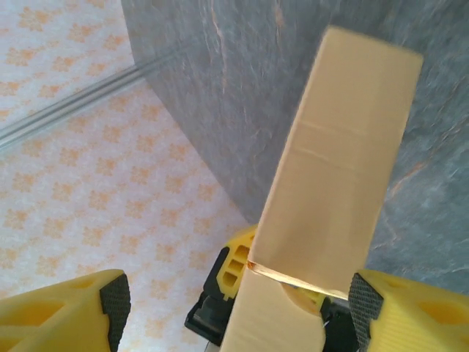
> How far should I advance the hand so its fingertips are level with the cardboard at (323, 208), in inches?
About 1.0 inches.
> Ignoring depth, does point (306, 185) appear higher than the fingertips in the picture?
Yep.
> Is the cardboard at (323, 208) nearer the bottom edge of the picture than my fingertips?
Nope.
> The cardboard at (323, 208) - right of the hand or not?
Yep.
